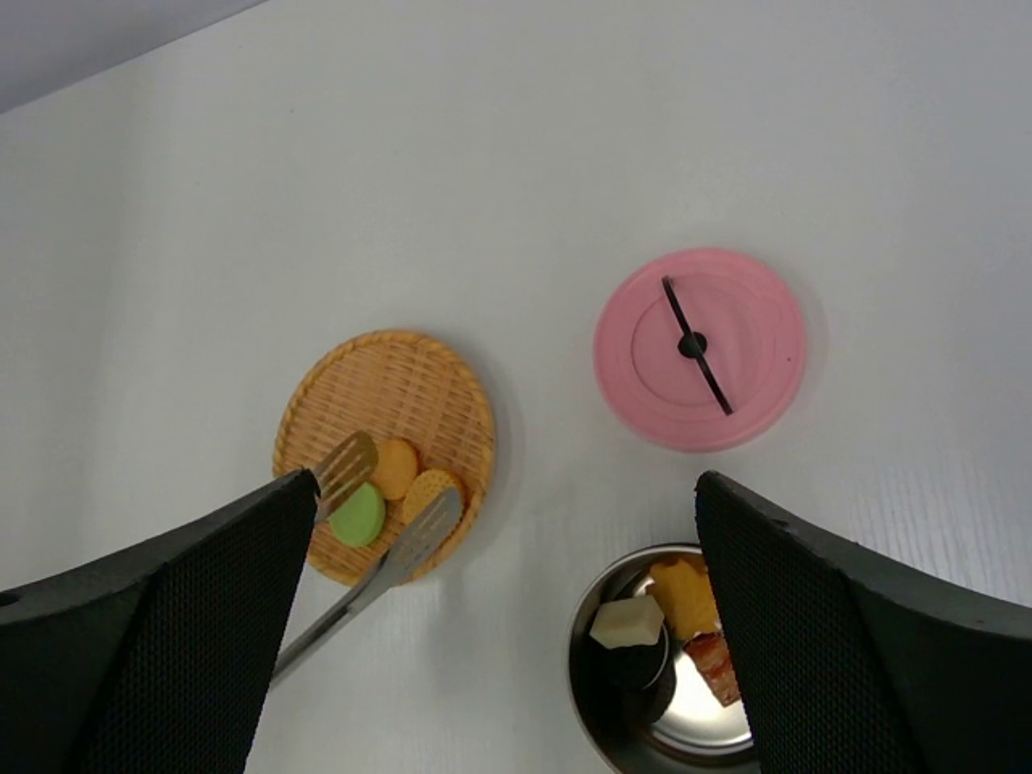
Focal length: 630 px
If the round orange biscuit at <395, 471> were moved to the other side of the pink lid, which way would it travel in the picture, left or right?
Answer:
Right
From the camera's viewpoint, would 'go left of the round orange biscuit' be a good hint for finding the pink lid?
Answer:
No
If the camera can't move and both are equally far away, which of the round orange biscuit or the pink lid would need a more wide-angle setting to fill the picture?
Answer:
The pink lid
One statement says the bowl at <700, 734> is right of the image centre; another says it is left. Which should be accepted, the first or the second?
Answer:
The first
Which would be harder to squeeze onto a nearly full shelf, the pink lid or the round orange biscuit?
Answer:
The pink lid
